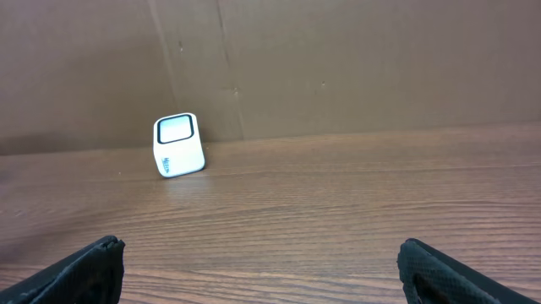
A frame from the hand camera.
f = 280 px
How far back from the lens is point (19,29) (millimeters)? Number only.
637
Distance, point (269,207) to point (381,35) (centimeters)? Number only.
38
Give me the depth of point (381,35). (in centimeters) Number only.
51
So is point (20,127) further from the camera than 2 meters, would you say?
No
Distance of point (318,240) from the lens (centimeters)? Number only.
34
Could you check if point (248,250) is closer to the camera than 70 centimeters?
Yes
